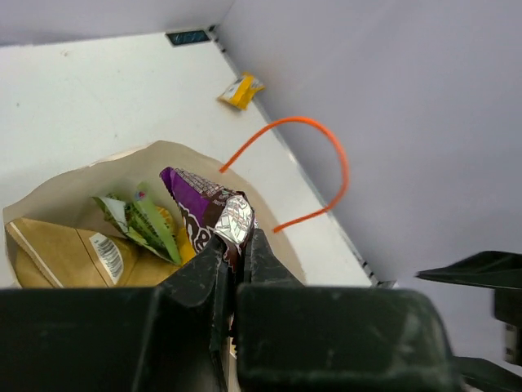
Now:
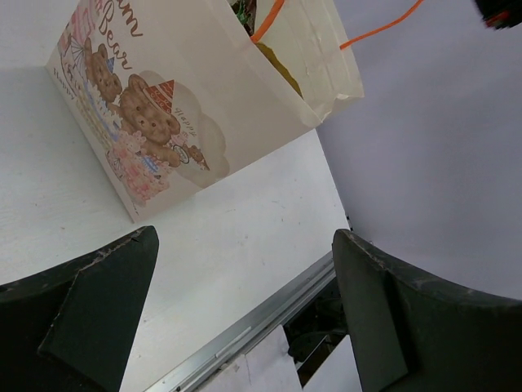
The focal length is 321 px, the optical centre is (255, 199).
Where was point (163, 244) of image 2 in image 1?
out of view
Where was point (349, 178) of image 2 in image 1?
[358, 224]
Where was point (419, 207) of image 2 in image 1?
[438, 248]
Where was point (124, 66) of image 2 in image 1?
hidden
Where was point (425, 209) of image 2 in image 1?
[444, 249]
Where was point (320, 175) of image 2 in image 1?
[324, 236]
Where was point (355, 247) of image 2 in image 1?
on the gripper
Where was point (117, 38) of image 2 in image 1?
hidden
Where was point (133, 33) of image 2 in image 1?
hidden
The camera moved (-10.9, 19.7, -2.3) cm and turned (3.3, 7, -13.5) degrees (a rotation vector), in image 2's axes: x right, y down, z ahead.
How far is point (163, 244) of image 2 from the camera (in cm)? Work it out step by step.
In image 1: out of view, so can't triangulate
Depth ≈ 41.3 cm
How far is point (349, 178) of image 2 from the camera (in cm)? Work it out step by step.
In image 1: (358, 224)
Lens distortion: small
With the camera's turn undone = (358, 224) rotated by (-3.3, -7, 13.5) degrees = (307, 260)
Disparity in y = 260 - 178 = 82 px
Pixels from centre = 260 - 199 = 61 px
Depth = (focal length × move down - pixels from centre × move ahead) / disparity = (321 × 19.7 - 61 × (-2.3)) / 82 = (6323.7 - (-140.3)) / 82 = 6464 / 82 = 78.8 cm
